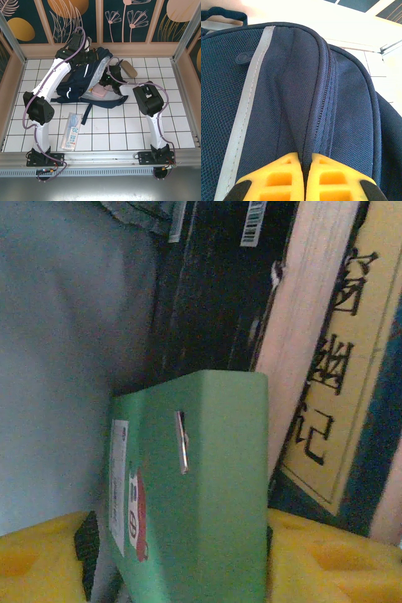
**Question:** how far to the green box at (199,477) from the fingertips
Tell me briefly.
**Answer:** My estimate: 3 centimetres.

